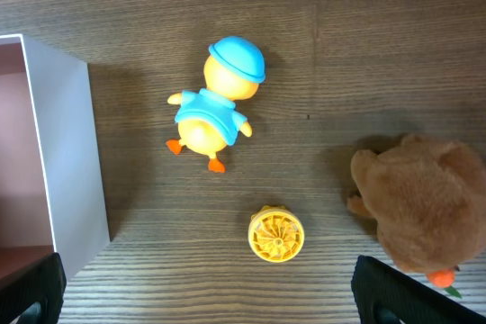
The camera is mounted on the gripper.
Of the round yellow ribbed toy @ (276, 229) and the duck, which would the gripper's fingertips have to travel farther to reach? The round yellow ribbed toy
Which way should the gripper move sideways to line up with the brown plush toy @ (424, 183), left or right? Right
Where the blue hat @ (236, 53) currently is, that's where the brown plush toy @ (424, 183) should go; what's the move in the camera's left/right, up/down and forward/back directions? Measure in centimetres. 12.9 cm left, then 10.2 cm up, then 3.3 cm forward
